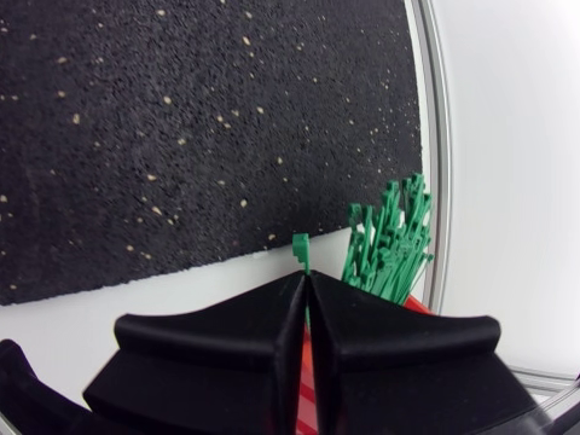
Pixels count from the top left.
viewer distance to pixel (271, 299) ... 7.2 centimeters
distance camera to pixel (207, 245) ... 18.1 centimeters
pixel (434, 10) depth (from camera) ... 40.5 centimeters
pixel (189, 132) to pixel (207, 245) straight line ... 7.6 centimeters
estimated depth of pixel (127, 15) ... 11.7 centimeters
